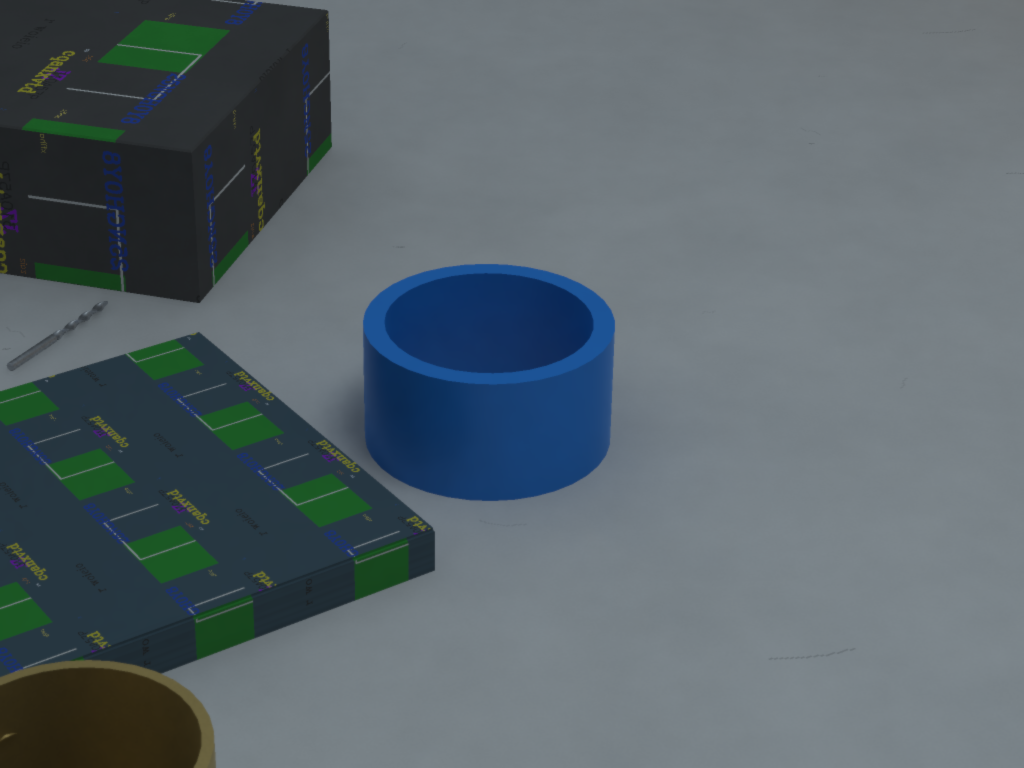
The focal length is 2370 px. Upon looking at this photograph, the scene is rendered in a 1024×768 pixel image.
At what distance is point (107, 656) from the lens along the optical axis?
73.9 centimetres

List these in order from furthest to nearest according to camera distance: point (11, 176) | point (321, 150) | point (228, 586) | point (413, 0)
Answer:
point (413, 0) > point (321, 150) > point (11, 176) > point (228, 586)

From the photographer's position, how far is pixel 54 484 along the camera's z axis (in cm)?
81.9

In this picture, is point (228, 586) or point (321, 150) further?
point (321, 150)

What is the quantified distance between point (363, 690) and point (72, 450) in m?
0.159

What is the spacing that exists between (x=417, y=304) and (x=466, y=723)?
20.5 centimetres

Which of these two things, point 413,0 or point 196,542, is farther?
point 413,0

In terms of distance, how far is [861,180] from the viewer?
42.70 inches

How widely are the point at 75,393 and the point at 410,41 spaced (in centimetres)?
40.7

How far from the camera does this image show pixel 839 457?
2.872ft

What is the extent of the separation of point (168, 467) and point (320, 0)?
1.639 ft

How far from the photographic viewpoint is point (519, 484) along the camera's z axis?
844mm

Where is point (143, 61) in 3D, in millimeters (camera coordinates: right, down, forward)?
(-158, -138, 1015)

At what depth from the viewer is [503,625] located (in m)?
0.781

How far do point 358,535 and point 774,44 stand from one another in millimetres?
522

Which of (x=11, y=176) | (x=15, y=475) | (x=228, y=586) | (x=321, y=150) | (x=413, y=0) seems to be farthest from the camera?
(x=413, y=0)

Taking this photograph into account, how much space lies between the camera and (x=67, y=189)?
961 mm

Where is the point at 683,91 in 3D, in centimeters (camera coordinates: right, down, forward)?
(8.5, -14.4, 117.1)

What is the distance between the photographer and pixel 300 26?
1.053 m

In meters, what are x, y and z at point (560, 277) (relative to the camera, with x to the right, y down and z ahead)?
(0.018, -0.040, 0.892)

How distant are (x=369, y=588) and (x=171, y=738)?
0.673ft

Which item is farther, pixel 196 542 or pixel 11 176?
pixel 11 176

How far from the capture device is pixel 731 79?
1.185 m
